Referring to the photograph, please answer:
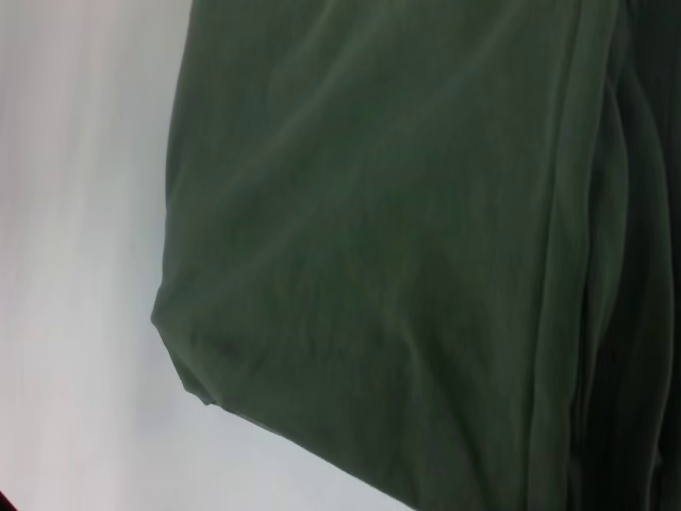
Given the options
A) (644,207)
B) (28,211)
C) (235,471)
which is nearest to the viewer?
(644,207)

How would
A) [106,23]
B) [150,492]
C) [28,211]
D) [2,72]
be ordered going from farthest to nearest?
1. [2,72]
2. [28,211]
3. [106,23]
4. [150,492]

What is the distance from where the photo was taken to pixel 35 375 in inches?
21.54

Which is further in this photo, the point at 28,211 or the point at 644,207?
the point at 28,211

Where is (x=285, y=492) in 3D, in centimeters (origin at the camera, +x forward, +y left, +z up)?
(31.8, 3.0, -11.5)

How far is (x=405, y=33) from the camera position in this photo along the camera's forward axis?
288 mm

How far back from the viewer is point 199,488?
0.369m

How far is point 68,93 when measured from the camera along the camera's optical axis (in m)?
0.552

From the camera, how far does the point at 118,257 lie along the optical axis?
46.5 cm

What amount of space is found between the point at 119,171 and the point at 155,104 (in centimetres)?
6.2

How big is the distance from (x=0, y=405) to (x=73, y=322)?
16.3 cm

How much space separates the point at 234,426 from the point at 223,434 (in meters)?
0.010

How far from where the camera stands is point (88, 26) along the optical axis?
1.760ft

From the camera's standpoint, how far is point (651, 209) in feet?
0.680

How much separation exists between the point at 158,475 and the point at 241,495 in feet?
0.278

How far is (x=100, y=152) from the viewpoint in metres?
0.500

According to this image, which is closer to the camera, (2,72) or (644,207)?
(644,207)

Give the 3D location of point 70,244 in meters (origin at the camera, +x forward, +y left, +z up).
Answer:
(0.522, 0.222, 0.011)

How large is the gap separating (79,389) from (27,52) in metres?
0.348

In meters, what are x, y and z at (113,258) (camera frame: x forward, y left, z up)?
(0.470, 0.170, 0.000)

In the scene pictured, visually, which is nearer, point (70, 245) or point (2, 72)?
point (70, 245)

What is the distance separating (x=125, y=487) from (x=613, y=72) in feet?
1.246

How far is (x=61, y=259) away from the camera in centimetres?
53.1
